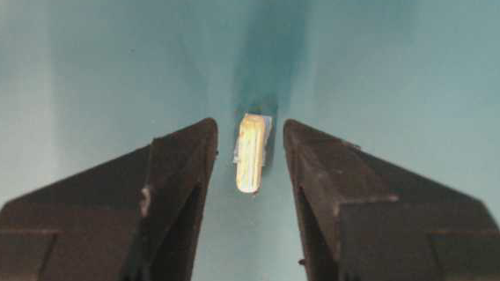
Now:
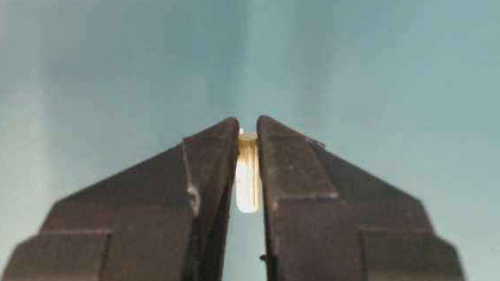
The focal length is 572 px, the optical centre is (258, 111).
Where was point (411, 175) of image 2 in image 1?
[451, 179]
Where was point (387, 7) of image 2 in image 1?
out of view
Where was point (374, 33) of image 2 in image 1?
[414, 22]
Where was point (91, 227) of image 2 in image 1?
on the gripper
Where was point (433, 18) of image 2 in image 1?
[482, 5]
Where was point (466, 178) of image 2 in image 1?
out of view
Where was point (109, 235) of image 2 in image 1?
on the gripper
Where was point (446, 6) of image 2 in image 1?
out of view
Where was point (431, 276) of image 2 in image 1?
on the gripper
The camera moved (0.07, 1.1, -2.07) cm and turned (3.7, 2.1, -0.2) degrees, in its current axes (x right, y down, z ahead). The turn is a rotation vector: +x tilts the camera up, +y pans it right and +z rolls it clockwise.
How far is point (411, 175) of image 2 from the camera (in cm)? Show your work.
In image 1: (451, 179)
Lens distortion: small
With the camera's turn undone = (451, 179) rotated by (-3.7, -2.1, 0.2) degrees = (429, 216)
Shift in y = 216 − 175 = 41 px
Pixels from centre = 216 − 111 = 105 px
Depth = (focal length × move down − pixels from centre × move ahead) / shift = (572 × 1.1 − 105 × (-2.07)) / 41 = (629.2 − (-217.35)) / 41 = 846.55 / 41 = 20.6 cm
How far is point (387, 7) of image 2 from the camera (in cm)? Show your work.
In image 1: out of view, so can't triangulate
Estimated depth ≈ 18.7 cm
